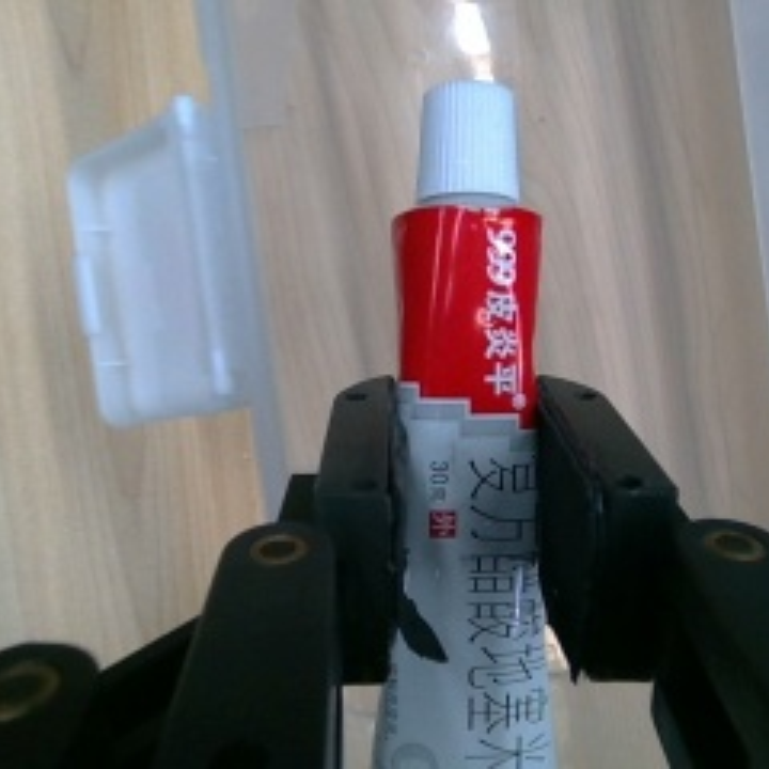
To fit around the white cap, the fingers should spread 12 millimeters.
